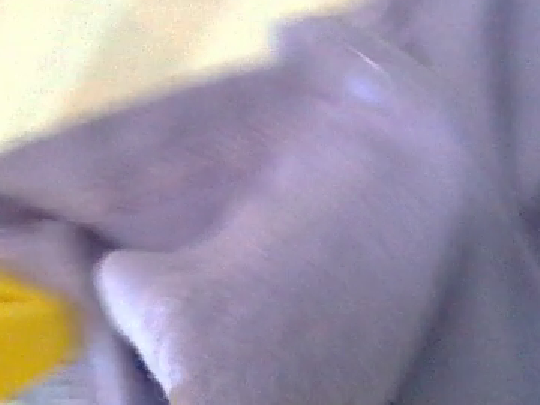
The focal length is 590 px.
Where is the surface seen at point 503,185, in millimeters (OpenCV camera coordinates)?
(78, -5, 212)

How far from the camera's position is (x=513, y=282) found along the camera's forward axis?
0.659 ft

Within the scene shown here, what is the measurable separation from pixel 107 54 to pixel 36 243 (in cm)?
36.9

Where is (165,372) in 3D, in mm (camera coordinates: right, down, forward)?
(-15, 24, 82)

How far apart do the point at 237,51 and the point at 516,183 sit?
0.219m

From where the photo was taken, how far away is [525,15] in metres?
0.246

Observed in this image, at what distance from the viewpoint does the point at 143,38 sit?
17.68 inches

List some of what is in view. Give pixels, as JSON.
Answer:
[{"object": "purple cloth", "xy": [309, 254]}]

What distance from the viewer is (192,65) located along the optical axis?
40.4 cm

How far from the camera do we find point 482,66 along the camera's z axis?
0.765 ft

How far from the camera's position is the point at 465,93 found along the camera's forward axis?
0.232 metres

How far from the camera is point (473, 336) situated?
0.194 m

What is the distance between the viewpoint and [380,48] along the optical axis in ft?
0.890

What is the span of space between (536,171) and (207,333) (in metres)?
0.159

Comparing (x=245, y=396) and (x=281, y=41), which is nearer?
(x=245, y=396)

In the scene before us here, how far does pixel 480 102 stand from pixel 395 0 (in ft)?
0.365

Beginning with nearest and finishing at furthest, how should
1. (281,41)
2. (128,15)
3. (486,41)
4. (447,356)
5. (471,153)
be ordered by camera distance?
(447,356)
(471,153)
(486,41)
(281,41)
(128,15)

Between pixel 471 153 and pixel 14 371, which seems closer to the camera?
pixel 14 371
